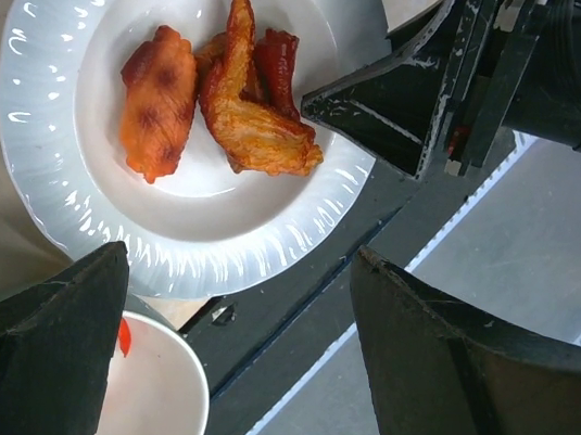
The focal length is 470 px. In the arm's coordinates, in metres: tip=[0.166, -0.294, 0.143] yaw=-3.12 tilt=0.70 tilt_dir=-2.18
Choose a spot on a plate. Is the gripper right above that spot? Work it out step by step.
Plate: at (215, 227)
Where the gripper would land: (142, 175)
Error right in the image ≈ 0.045 m
Error up in the image ≈ -0.041 m
Image right, in the arm's axes = (cos(yaw), sin(yaw)) = (cos(-3.12), sin(-3.12)) = (-1.000, -0.022)
Image up, in the arm's axes = (-sin(yaw), cos(yaw)) = (0.022, -1.000)
Move = error right × image right + error up × image up = 0.045 × (-1.000, -0.022) + (-0.041) × (0.022, -1.000) = (-0.046, 0.040) m
New position = tip + move = (0.166, -0.294) + (-0.046, 0.040) = (0.120, -0.254) m
Distance to move = √((-0.046)² + 0.040²) = 0.061 m
Lined up (within 0.02 m)? 0.061 ≥ 0.02, so no
